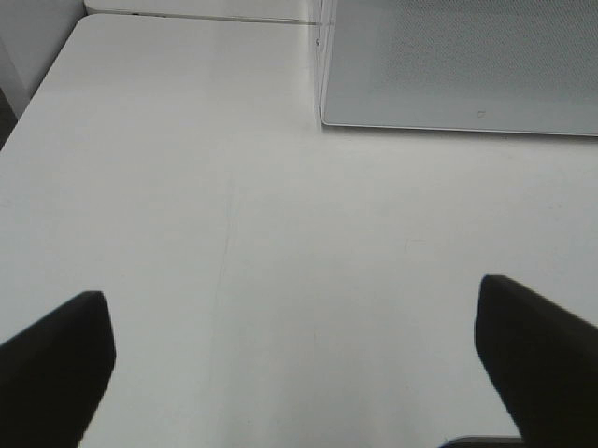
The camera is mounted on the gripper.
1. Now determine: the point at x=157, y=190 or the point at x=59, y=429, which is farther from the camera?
The point at x=157, y=190
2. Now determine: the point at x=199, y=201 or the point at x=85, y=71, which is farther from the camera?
The point at x=85, y=71
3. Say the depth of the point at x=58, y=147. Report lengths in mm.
510 millimeters
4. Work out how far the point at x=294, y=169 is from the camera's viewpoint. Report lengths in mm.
502 millimeters
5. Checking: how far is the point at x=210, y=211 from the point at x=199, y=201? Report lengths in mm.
19 millimeters
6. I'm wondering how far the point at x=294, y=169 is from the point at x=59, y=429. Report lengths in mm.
418 millimeters
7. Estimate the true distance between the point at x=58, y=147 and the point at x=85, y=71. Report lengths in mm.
149 millimeters
